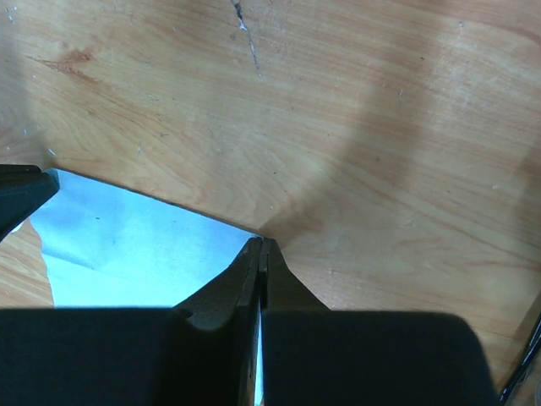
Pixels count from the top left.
Q: Estimate how far from the lens the spot at pixel (320, 63) is. Use cm.
A: Its depth is about 11.2cm.
Q: Do you think the spot at pixel (177, 87) or the spot at pixel (68, 162) is closer to the camera?
A: That would be the spot at pixel (177, 87).
Q: nearer the camera? the spot at pixel (338, 42) or the spot at pixel (8, 267)
A: Closer: the spot at pixel (338, 42)
Q: Is the spot at pixel (146, 46) farther from the camera than the spot at pixel (64, 231)? Return a boolean.
A: false
